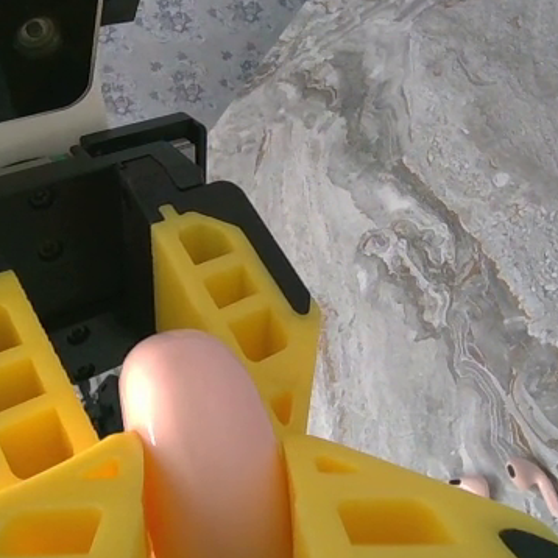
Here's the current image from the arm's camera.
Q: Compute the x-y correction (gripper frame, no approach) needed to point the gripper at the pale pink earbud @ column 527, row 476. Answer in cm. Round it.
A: right 16 centimetres, down 16 centimetres
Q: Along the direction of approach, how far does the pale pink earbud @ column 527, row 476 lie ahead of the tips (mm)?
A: roughly 149 millimetres
